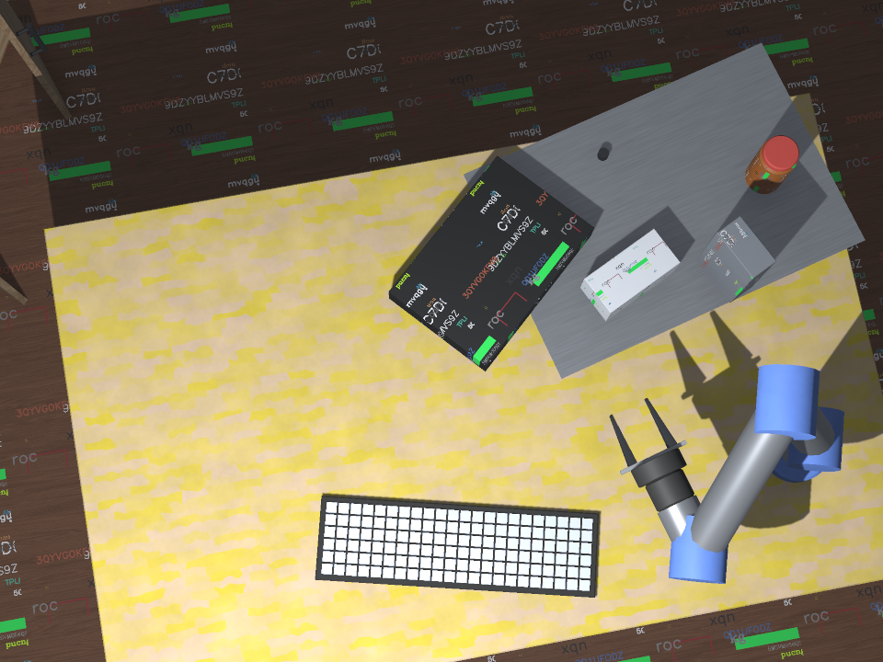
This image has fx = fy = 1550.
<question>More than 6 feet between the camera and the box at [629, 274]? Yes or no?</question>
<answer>Yes</answer>
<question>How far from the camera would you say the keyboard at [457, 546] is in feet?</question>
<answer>About 7.9 feet from the camera.</answer>
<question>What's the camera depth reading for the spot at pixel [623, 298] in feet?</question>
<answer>Its depth is about 8.0 feet.</answer>
